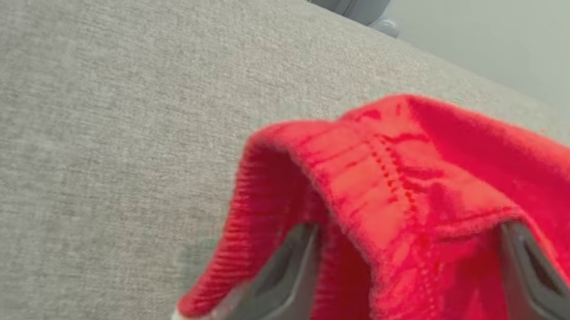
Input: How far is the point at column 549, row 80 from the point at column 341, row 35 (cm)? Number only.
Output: 58.4
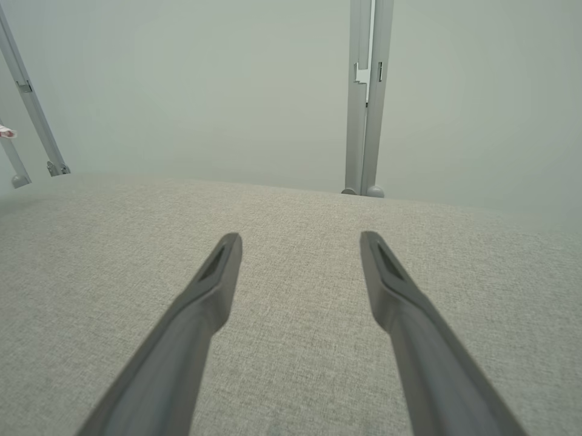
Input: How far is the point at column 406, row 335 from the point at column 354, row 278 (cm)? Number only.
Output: 17.8
